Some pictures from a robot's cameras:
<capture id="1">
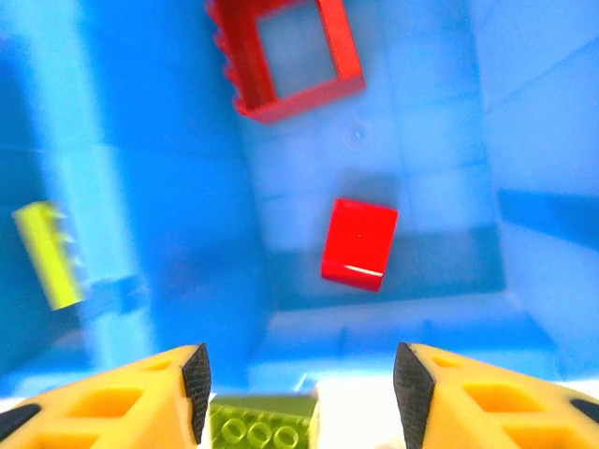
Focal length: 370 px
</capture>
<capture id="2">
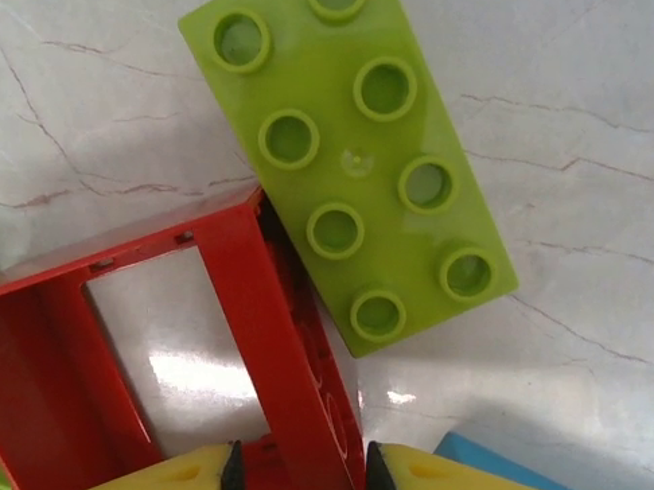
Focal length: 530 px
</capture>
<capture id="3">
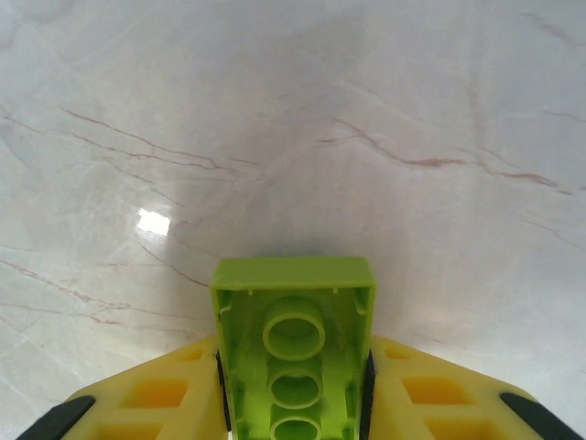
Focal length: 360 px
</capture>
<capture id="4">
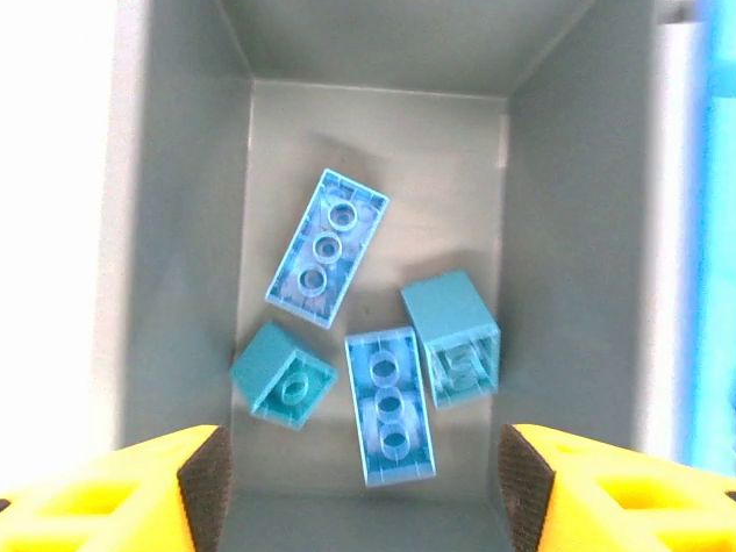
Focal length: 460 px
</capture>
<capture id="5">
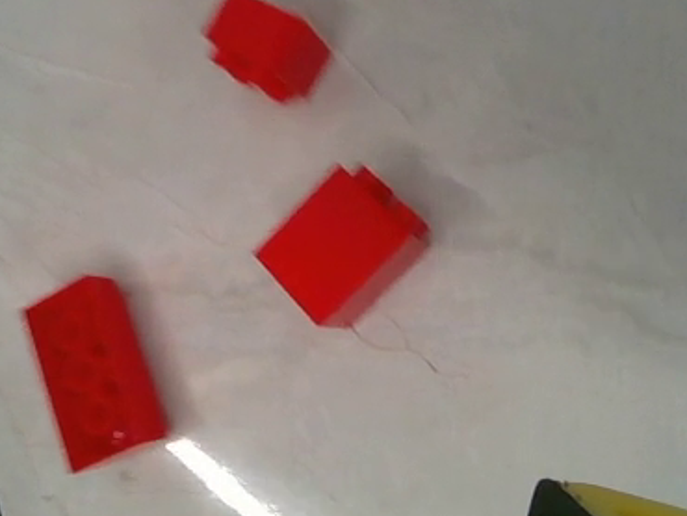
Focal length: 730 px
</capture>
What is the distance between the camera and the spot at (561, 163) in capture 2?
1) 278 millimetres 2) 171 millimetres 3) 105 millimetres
3)
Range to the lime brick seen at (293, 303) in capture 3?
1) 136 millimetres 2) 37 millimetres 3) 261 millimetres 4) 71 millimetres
4)
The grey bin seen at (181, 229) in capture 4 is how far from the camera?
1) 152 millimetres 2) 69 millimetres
1)
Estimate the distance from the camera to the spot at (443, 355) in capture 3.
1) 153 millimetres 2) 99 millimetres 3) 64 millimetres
2)
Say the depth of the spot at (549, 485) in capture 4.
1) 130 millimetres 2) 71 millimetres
2)
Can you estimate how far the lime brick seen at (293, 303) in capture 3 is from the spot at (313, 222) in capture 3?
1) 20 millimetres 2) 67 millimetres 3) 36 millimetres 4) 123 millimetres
1)
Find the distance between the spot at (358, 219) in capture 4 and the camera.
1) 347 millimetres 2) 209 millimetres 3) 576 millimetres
2)
